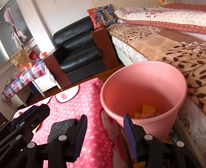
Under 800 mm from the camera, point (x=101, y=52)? Nope.
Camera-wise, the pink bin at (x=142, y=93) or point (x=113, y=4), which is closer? pink bin at (x=142, y=93)
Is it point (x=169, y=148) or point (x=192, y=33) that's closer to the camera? point (x=169, y=148)
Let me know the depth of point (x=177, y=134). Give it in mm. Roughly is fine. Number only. 309
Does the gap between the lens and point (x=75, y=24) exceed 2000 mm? Nope.
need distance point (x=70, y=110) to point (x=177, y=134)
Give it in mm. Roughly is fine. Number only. 403
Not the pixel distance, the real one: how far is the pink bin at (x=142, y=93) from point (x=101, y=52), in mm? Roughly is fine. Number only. 1053
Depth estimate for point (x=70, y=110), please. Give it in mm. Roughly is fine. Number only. 337
